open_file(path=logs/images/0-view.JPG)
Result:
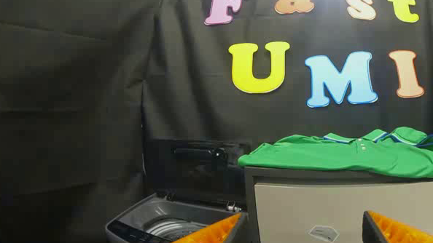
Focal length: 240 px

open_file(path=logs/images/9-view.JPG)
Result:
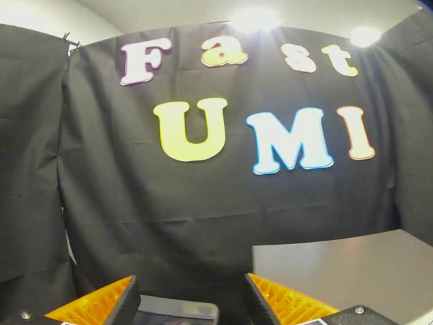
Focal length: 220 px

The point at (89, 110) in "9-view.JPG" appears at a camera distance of 920 mm.
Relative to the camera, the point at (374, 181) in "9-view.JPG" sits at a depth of 880 mm.
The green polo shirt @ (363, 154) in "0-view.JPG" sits 367 mm from the camera.
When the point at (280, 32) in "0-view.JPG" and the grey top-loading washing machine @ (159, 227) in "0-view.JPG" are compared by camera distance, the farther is the point at (280, 32) in "0-view.JPG".
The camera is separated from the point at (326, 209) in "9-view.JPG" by 893 mm.
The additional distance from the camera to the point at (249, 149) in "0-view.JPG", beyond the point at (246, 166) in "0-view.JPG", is 299 mm.
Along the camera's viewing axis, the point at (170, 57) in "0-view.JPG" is 1334 mm out.
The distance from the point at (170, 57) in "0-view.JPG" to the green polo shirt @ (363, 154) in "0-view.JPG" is 1213 mm.
